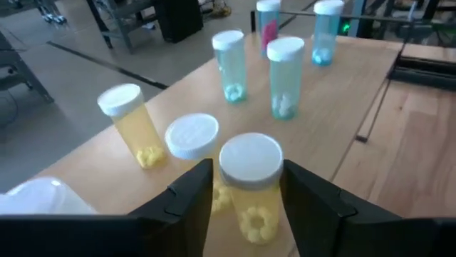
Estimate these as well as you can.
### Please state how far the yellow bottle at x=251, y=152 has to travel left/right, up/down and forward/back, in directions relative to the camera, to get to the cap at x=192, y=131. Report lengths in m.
Left: 0.027 metres; up: 0.008 metres; forward: 0.017 metres

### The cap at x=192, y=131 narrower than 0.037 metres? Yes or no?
Yes

